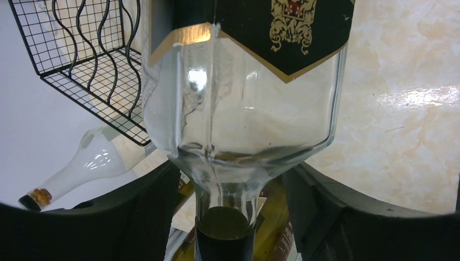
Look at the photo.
Compared to the rack at (85, 60), which way vertically is the black cap at (26, 201) in the image, down or up?
Answer:
Down.
Along the gripper's pointing axis, does a displacement of 0.5 m leave the fingertips short of the plane level with the rack at (85, 60)? True or false?
Answer:
False.
If the gripper heads right from where it is now, is it moving toward the wine bottle at (107, 155)? True or false?
Answer:
False.
If you use the black cap at (26, 201) as a reference, is the wine bottle at (107, 155) on the left or the right in the photo?
Answer:
Right.
left or right: which way should the rack at (85, 60) move to be centred horizontally in the shot?
Answer:
Right.
Relative to the photo, should the wine bottle at (107, 155) be pushed down or up so it arrives at the black cap at (26, 201)?
Answer:
Down.
